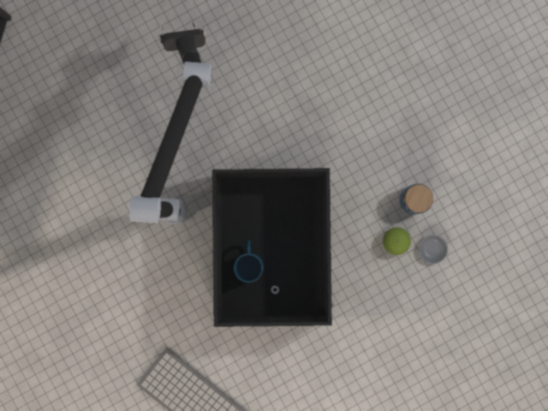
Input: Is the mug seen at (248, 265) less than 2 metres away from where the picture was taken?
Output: nope
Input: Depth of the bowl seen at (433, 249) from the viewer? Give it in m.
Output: I'd estimate 2.70 metres.
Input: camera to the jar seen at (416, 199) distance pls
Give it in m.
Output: Estimated at 2.60 metres.
